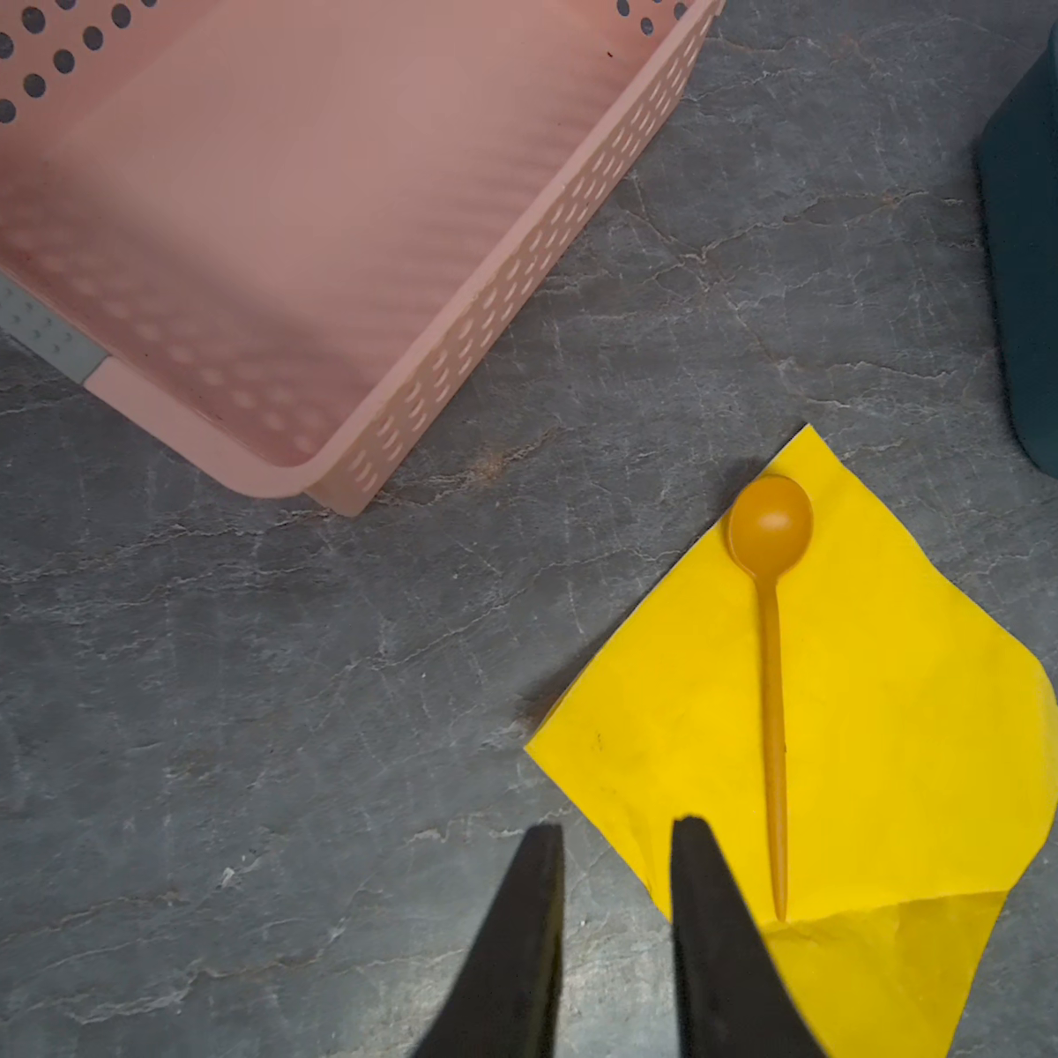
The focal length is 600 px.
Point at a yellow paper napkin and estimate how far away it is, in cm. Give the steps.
Location: (902, 733)
Opposite edges: (652, 591), (1000, 913)
Apparent size = sqrt((1000 - 652)^2 + (913 - 591)^2) = 474 px
True size ≈ 20.3 cm
Distance from the camera = focal length * true size / apparent size = 600 * 20.3 / 474 = 25.7 cm
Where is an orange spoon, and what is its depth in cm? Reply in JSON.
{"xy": [771, 679], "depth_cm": 26.7}
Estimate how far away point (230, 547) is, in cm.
24.0
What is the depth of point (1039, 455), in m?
0.311
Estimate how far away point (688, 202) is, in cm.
31.3
